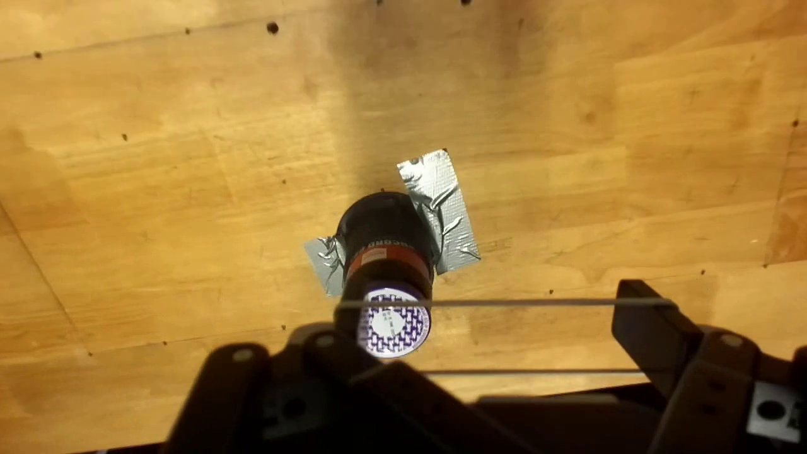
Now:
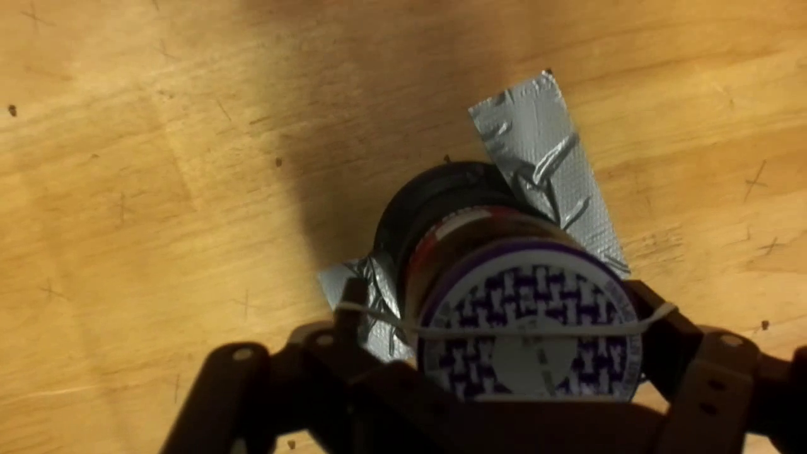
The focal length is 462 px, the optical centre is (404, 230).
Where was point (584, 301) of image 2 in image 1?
[408, 308]
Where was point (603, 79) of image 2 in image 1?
[476, 156]
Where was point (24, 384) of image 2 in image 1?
[130, 284]
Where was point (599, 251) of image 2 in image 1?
[464, 246]
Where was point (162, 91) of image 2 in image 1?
[216, 136]
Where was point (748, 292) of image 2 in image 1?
[543, 275]
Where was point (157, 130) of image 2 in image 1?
[212, 157]
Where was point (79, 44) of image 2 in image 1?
[166, 104]
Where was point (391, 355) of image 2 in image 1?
[343, 288]
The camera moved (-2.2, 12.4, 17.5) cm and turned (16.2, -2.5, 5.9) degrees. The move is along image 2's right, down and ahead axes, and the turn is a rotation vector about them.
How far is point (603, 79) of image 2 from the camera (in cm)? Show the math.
In image 1: (476, 156)
Lens distortion: small
With the camera's turn undone = (476, 156) rotated by (-16.2, 2.5, -5.9) degrees = (495, 279)
Shift in y = 279 - 79 = 200 px
Pixels from centre = 279 - 230 = 49 px
Depth = (focal length * move down - pixels from centre * move ahead) / shift = (462 * 12.4 - 49 * 17.5) / 200 = (5728.8 - 857.5) / 200 = 4871.3 / 200 = 24.4 cm
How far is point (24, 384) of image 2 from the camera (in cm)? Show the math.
In image 1: (130, 284)
Lens distortion: small
With the camera's turn undone = (130, 284) rotated by (-16.2, 2.5, -5.9) degrees = (149, 451)
Shift in x = 149 - 24 = 125 px
Pixels from centre = 149 - 404 = -255 px
Depth = (focal length * move right - pixels from centre * move ahead) / shift = (462 * (-2.2) - (-255) * 17.5) / 125 = (-1016.4 - (-4462.5)) / 125 = 3446.1 / 125 = 27.6 cm
